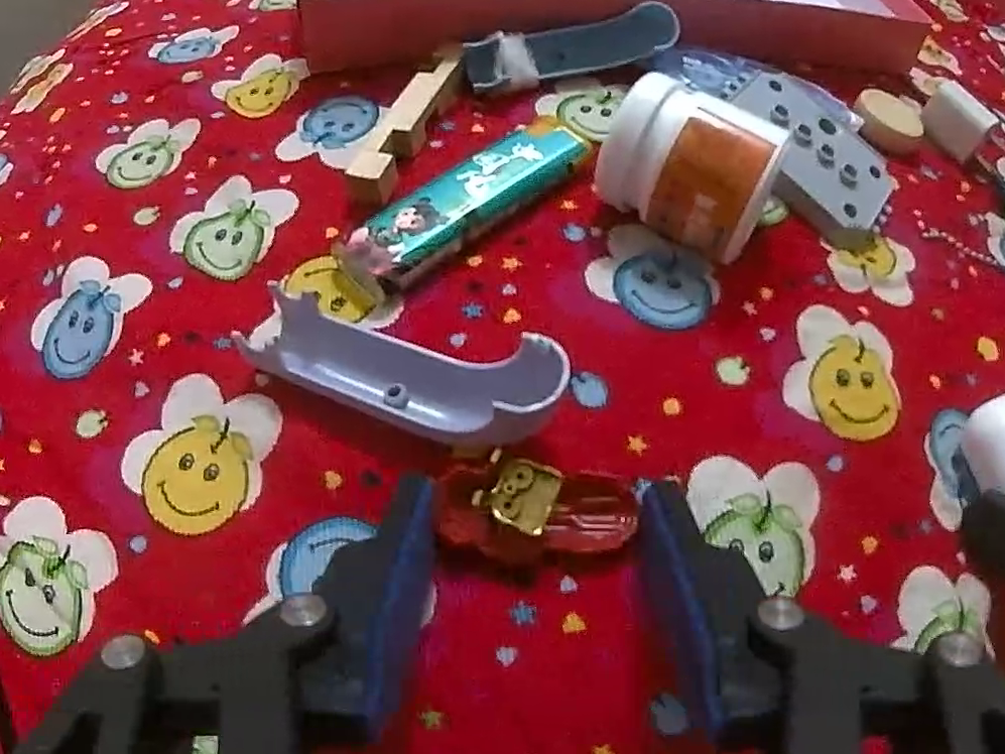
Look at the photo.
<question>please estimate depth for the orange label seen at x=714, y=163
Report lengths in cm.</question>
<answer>~14.2 cm</answer>
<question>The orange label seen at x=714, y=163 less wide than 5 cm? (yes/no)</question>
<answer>yes</answer>
